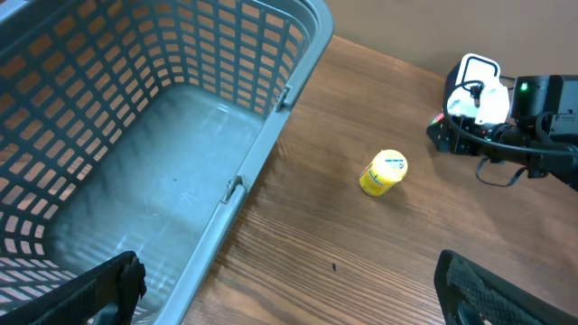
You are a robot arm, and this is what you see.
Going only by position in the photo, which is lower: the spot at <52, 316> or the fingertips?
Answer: the spot at <52, 316>
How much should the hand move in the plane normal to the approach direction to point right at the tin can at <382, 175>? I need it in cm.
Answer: 15.3 cm to the right; 15.9 cm down
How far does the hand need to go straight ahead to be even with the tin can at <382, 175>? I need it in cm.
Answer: 35.4 cm
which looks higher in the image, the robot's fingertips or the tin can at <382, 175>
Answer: the tin can at <382, 175>
